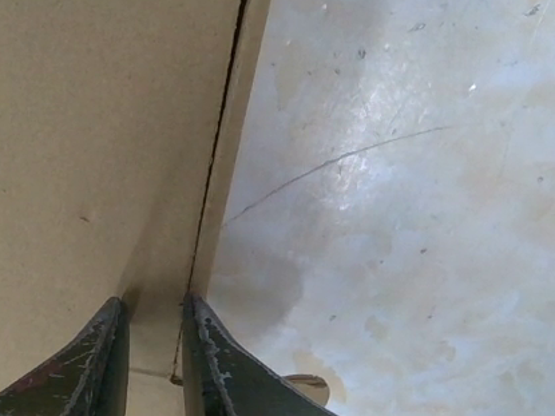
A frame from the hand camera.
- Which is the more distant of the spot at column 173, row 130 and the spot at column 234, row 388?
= spot at column 173, row 130
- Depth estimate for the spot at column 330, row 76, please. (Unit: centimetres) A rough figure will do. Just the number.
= 19
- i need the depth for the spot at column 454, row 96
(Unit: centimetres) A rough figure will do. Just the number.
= 20
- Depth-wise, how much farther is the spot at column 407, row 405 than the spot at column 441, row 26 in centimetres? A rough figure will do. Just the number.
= 4
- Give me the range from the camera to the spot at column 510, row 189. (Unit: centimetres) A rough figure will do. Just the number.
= 21
